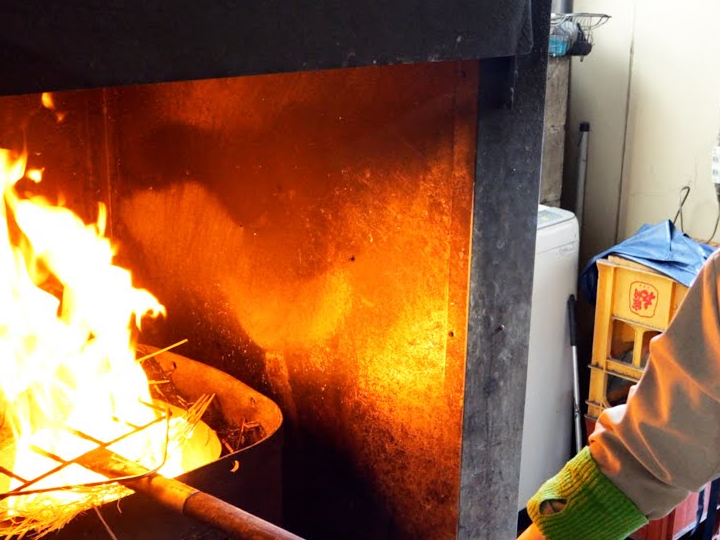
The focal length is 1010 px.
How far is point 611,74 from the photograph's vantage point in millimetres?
4811

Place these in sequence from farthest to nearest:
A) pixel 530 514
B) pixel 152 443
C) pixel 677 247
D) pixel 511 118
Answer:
1. pixel 677 247
2. pixel 152 443
3. pixel 511 118
4. pixel 530 514

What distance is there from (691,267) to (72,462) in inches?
111

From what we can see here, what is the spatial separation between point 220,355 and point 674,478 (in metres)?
1.44

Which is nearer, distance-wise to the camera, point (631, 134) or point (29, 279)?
point (29, 279)

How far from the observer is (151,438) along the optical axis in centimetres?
231

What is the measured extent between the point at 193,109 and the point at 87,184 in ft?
1.42

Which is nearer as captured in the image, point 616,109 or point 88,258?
point 88,258

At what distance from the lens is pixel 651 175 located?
475 centimetres

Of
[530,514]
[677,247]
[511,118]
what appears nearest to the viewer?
[530,514]

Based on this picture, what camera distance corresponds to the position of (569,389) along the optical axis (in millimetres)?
4471

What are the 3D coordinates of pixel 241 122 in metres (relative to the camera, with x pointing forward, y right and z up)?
(2.30, -0.26, 0.33)

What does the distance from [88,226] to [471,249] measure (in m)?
1.20

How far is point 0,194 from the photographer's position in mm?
2422

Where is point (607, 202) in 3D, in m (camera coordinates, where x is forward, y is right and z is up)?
(4.94, 1.23, 0.33)

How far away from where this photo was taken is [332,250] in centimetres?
217

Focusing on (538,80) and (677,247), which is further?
(677,247)

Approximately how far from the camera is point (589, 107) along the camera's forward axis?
4932 millimetres

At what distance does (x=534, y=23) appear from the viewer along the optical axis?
184cm

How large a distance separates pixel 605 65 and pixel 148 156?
2931 mm

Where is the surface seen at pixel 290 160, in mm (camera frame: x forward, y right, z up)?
(2210, -149, 237)

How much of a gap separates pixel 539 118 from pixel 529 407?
8.12 ft

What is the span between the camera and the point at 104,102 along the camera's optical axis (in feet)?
8.61
